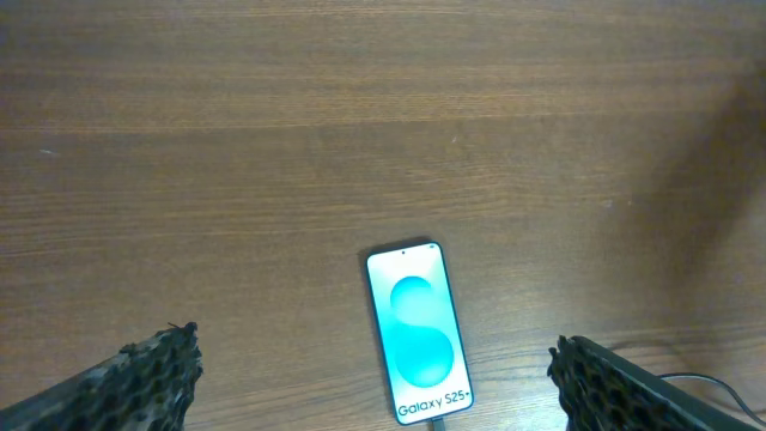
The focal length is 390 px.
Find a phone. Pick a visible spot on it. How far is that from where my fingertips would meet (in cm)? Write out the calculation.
Where the fingertips would meet: at (379, 353), depth ≈ 9.5 cm
Phone: at (426, 366), depth ≈ 35.9 cm
Ahead = object depth - fingertip depth = 35.9 - 9.5 = 26.4 cm
Right of the fingertips ≈ 4.1 cm
Down from the fingertips ≈ 10.6 cm
Total distance = √(ahead² + right² + down²) = √(26.4² + 4.1² + 10.6²) = 28.7 cm
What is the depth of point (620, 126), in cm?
44.3
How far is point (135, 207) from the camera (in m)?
0.348
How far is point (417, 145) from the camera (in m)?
0.400
